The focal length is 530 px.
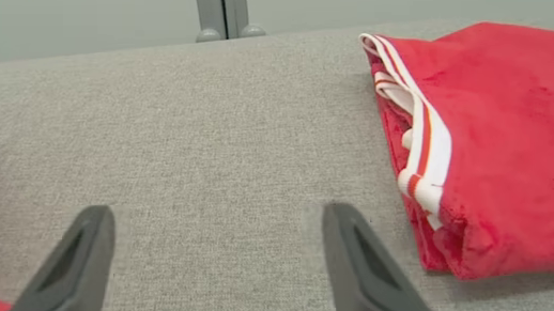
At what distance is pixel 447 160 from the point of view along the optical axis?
24.0 cm

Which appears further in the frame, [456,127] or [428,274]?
[456,127]

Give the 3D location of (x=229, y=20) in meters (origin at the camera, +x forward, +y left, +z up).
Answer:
(0.804, 0.072, 0.202)

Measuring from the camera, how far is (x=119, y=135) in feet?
1.05

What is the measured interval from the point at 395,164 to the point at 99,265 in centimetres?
20.8

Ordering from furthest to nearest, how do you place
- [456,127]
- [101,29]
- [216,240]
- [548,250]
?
[101,29] > [456,127] > [216,240] > [548,250]

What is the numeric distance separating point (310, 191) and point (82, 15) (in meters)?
0.65

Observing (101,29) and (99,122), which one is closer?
(99,122)

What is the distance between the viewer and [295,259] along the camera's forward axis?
0.766ft

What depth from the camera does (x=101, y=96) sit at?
0.37m

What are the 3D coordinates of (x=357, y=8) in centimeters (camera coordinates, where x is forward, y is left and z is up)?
(79.5, -11.3, 21.1)

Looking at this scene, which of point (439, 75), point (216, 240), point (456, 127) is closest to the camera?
point (216, 240)

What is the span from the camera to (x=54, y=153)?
0.31 m

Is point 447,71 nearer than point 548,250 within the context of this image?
No

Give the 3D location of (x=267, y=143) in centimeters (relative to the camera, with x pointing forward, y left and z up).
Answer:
(30.3, 0.6, 0.6)

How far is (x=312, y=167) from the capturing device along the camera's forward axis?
0.28 meters

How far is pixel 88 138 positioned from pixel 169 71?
0.10 metres

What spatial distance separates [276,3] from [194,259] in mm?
616

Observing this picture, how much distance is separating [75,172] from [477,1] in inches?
26.69

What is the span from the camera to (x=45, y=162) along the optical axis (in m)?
0.30

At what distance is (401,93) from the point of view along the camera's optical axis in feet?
0.99

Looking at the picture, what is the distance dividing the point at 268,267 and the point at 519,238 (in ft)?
0.31

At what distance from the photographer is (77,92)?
1.239ft
